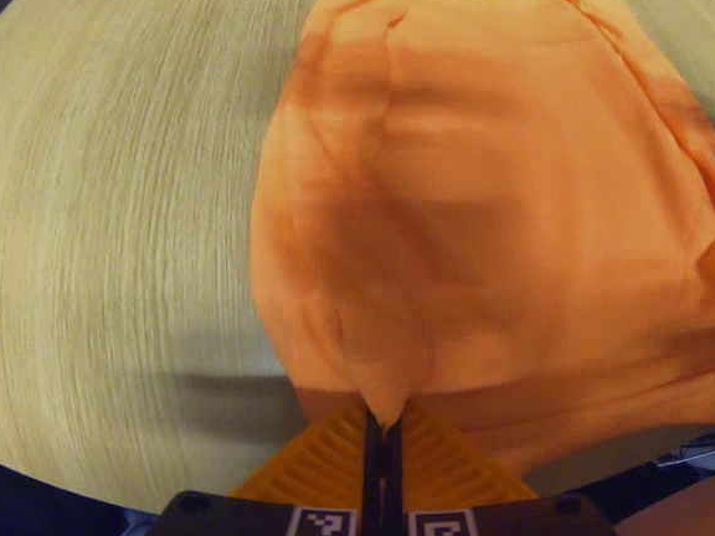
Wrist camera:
How far into the scene is the spot at (121, 427), counting from the camera?
A. 75.6 centimetres
B. 16.4 centimetres
C. 35.2 centimetres
Answer:
B
Depth of the spot at (125, 103) from the viewer?
A. 12.5 centimetres
B. 19.1 centimetres
Answer:
B
What depth does the camera see the spot at (296, 199) at?
A. 9.4 centimetres
B. 17.9 centimetres
Answer:
B
How much distance separates the camera from the spot at (595, 67)?
A. 14.0 centimetres
B. 20.2 centimetres
Answer:
B
depth of the spot at (546, 175)
A. 40.6 centimetres
B. 27.6 centimetres
C. 59.8 centimetres
D. 18.8 centimetres
Answer:
D
I'd like the distance from the camera to the spot at (102, 241).
A. 12.7 centimetres
B. 9.0 centimetres
C. 25.1 centimetres
D. 17.9 centimetres
Answer:
D
Length of the straight line joining the spot at (600, 282) and the spot at (125, 103)?
A. 29.3 centimetres
B. 41.1 centimetres
Answer:
A
